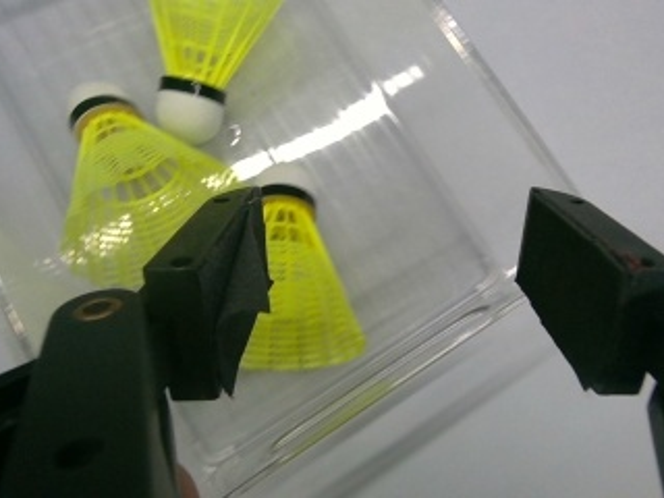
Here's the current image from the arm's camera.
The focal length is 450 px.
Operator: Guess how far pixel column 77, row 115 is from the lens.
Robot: Looks like 18.3 centimetres.
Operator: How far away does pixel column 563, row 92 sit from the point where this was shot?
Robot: That's 22.7 centimetres.
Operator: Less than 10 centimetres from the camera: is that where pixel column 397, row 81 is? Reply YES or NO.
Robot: NO
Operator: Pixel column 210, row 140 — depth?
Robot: It's 21.5 centimetres away.
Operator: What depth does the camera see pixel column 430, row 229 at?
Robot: Depth: 20.9 centimetres.
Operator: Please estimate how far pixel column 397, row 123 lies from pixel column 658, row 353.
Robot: It's about 16.9 centimetres.
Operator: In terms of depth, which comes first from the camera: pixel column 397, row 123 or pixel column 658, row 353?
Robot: Pixel column 658, row 353.
